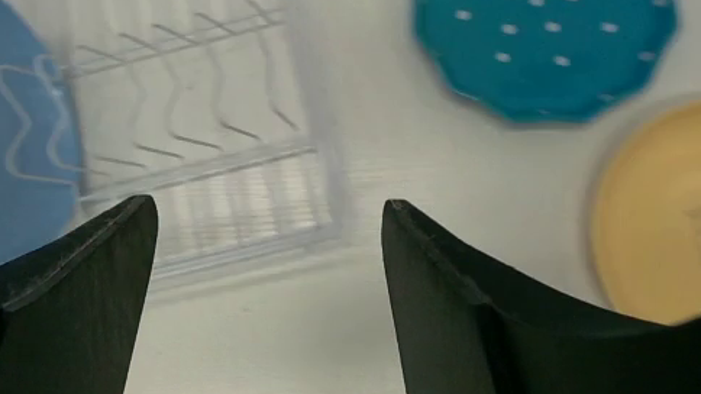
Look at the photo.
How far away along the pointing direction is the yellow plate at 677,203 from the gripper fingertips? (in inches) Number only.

5.6

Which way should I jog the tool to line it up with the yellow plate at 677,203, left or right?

right

